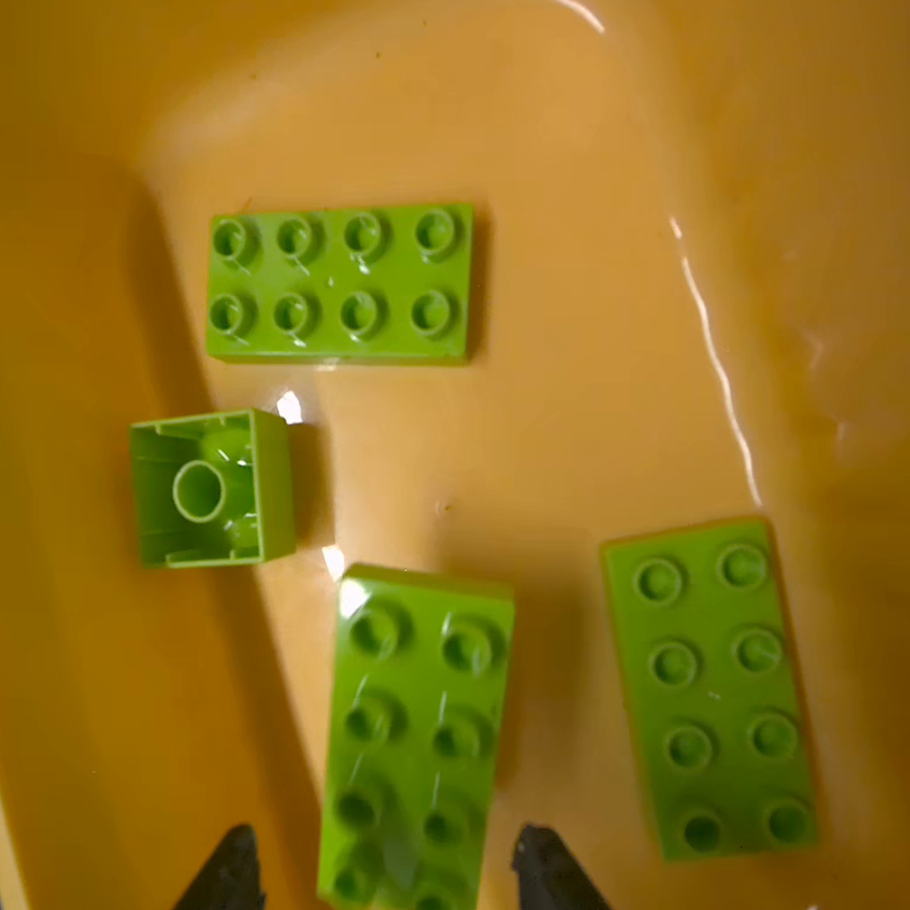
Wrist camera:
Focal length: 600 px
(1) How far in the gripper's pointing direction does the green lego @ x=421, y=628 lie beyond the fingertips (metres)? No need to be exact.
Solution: 0.03 metres.
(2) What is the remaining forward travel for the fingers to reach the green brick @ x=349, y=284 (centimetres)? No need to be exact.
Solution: 8 centimetres.
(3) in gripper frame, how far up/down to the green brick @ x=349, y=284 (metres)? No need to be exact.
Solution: Up 0.07 metres.
